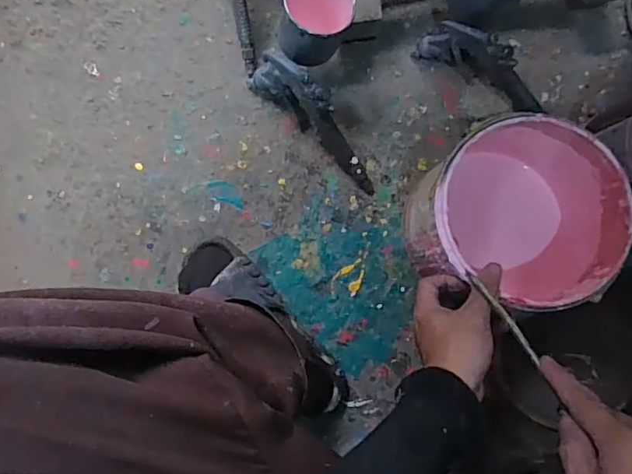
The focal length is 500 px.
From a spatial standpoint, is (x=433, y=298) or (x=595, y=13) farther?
(x=595, y=13)

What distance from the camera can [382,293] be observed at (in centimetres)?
65.3

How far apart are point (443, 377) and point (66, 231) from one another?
1.663 ft

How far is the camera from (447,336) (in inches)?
16.70

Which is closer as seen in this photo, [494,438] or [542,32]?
[494,438]

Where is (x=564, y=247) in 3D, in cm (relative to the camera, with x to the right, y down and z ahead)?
(27.9, 1.0, 57.4)

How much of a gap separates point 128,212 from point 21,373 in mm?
429

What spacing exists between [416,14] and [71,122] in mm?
502

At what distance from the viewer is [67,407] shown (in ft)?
0.841

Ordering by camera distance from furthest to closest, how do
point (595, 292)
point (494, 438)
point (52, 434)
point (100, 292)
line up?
point (494, 438)
point (595, 292)
point (100, 292)
point (52, 434)

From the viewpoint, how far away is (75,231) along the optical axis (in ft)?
2.118

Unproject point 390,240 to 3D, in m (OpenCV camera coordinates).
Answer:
(0.095, 0.003, 0.657)

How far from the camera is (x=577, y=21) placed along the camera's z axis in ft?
2.265

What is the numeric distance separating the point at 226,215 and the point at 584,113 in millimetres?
498

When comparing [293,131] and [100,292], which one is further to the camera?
[293,131]

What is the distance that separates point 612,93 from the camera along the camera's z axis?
682 millimetres

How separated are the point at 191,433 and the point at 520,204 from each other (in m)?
0.445

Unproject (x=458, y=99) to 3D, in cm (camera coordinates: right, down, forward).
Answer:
(19.1, -18.8, 67.5)

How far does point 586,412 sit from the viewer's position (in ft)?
1.070

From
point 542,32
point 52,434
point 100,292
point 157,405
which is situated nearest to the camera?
point 52,434

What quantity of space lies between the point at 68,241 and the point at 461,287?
49.4 cm

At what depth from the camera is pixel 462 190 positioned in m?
0.591

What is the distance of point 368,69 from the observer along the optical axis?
26.85 inches
